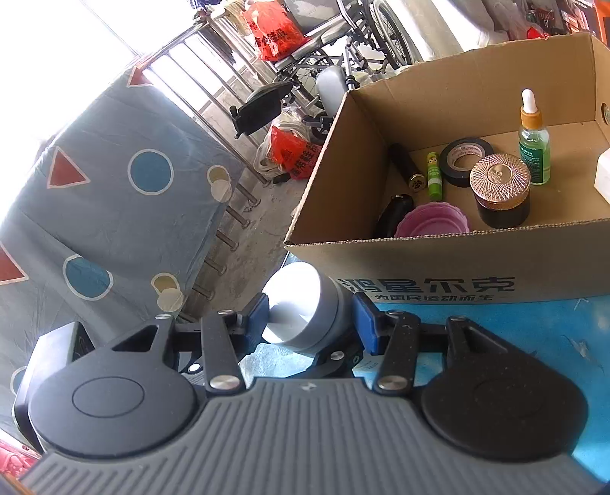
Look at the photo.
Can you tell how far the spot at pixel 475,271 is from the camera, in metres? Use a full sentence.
The distance from the camera to the spot at pixel 475,271 is 0.158 metres.
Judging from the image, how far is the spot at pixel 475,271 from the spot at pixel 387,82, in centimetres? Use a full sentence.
Measured in 3D, the distance from the spot at pixel 475,271 to the spot at pixel 387,82 is 23.5 centimetres.
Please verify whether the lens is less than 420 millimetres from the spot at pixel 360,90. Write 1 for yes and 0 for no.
1
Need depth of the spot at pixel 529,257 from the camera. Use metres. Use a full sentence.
The z-distance from the camera to the spot at pixel 529,257 is 0.125 metres.
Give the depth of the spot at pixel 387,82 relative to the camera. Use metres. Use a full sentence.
The depth of the spot at pixel 387,82 is 0.286 metres.
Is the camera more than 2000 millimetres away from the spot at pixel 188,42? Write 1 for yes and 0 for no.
0
